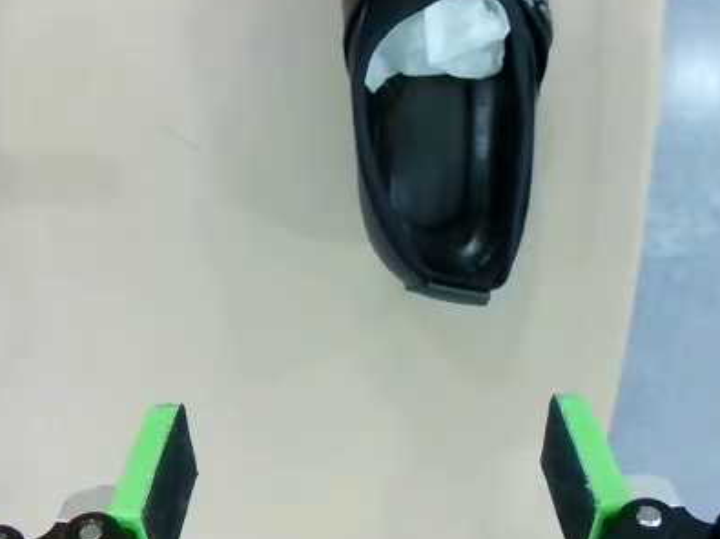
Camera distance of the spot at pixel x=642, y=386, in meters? Roughly 1.364 m.
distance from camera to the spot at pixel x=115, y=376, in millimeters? Roughly 371 mm.
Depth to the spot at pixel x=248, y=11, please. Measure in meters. Roughly 0.291 m.
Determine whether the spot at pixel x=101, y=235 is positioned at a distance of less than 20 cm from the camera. No.
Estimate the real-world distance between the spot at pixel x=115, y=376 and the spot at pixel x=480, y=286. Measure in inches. Roughly 9.4 in.
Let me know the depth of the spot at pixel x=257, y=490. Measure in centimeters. Roughly 39.7 cm.
